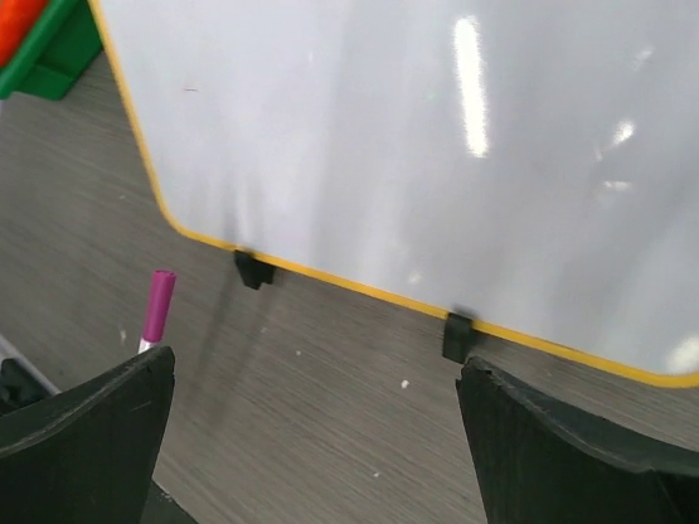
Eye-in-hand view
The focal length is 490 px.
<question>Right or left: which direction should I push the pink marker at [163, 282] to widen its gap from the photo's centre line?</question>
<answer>Left.</answer>
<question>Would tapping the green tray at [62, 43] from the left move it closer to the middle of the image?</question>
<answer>Yes.</answer>
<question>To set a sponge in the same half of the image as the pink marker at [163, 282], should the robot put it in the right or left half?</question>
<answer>Left.</answer>
